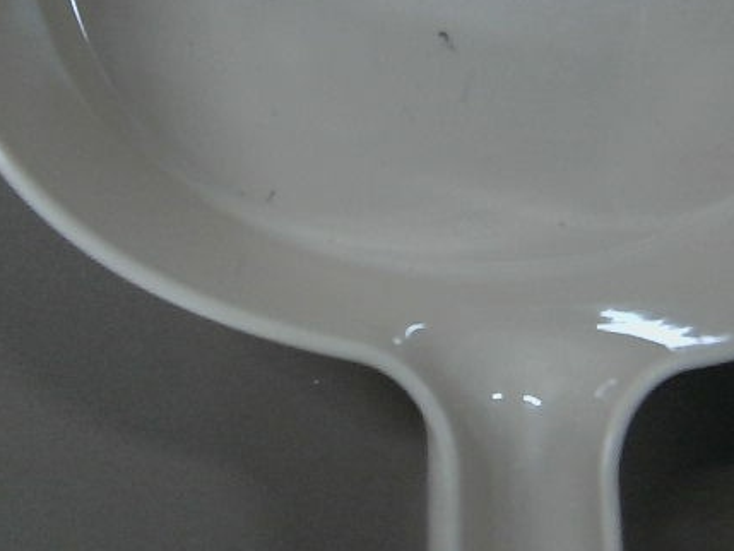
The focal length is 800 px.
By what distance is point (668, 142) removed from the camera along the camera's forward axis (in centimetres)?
18.9

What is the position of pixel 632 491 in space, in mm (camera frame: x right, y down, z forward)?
(64, 52, 193)

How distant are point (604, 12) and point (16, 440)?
0.169 meters

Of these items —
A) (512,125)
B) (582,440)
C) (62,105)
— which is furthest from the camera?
(512,125)

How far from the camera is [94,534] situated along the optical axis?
18.6cm

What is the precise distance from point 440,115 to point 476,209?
0.024m

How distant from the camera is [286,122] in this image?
183mm

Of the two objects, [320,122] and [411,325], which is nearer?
[411,325]

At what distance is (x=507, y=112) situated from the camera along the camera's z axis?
7.34 inches

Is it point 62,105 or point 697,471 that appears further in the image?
point 697,471

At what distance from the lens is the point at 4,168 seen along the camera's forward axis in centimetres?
14.2

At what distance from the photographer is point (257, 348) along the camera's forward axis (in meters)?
0.186

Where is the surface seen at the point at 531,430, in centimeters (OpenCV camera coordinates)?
(2.8, 2.7, 13.8)

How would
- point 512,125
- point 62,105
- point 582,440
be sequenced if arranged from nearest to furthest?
point 582,440 < point 62,105 < point 512,125

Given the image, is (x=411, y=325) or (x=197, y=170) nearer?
(x=411, y=325)

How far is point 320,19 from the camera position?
0.183 m

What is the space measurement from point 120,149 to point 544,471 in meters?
0.110

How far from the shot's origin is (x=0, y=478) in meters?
0.184

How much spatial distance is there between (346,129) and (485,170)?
0.034m

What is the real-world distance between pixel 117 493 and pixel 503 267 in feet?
0.333

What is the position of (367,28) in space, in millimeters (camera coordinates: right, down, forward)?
(0, -58, 184)

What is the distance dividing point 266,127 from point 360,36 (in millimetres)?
31

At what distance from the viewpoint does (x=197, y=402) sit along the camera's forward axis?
0.610 ft
